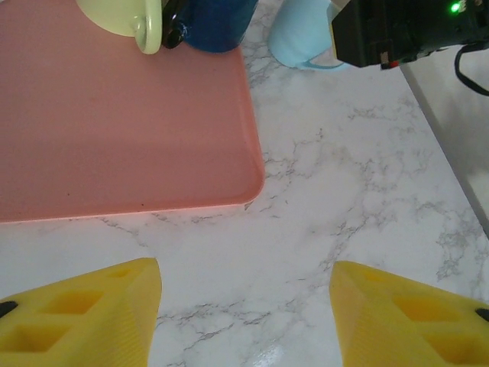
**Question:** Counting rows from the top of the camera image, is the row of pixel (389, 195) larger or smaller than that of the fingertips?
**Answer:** smaller

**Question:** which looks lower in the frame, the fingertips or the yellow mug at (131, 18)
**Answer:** the fingertips

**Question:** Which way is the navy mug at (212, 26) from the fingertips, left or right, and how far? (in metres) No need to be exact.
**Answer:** 0.04 metres left

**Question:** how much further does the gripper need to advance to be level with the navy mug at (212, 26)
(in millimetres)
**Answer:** about 260 millimetres

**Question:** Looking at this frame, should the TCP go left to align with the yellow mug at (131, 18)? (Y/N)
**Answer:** Y

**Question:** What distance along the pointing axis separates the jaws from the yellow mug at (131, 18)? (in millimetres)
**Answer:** about 238 millimetres

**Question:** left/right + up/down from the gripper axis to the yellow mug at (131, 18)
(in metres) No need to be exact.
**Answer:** 0.11 metres left, then 0.07 metres up

